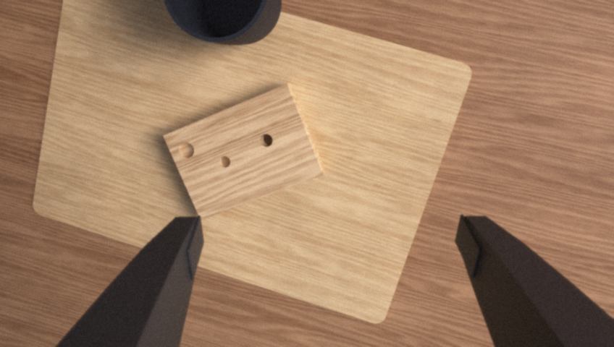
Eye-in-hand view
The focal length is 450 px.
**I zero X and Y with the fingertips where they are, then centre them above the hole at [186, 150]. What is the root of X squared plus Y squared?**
5.3 in

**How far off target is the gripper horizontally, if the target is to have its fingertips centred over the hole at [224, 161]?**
4.1 in

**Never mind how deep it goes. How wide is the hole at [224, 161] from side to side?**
0.4 in

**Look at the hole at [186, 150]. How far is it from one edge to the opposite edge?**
0.5 in

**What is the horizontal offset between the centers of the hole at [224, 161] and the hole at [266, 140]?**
1.5 in

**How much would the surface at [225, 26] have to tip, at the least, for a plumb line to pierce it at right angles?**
0°

